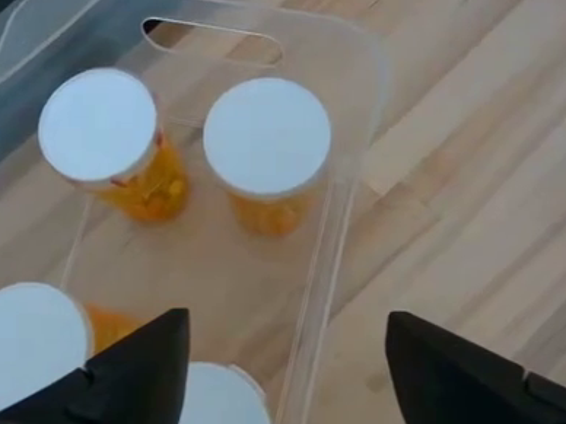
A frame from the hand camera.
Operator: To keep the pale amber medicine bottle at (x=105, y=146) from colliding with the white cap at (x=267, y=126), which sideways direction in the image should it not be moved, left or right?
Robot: right
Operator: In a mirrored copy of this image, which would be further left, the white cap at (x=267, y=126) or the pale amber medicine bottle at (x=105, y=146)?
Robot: the white cap
